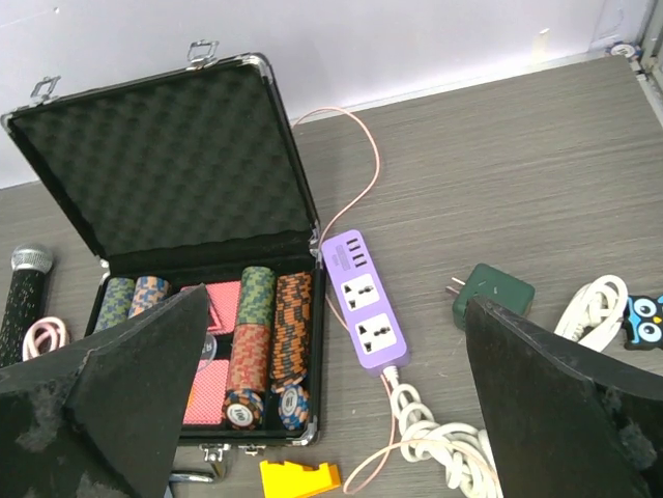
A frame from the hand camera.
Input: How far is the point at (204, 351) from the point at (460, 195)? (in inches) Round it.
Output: It's about 14 in.
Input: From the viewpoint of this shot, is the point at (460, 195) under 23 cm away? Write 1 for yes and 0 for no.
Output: 0
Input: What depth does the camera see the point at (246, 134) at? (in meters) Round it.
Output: The camera is 0.45 m from the point at (246, 134).
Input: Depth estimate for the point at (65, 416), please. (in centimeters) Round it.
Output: The camera is 8 cm from the point at (65, 416).
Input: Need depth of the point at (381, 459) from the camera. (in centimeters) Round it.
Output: 42 cm or so.
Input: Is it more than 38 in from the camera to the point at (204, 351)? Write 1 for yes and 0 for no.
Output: 0
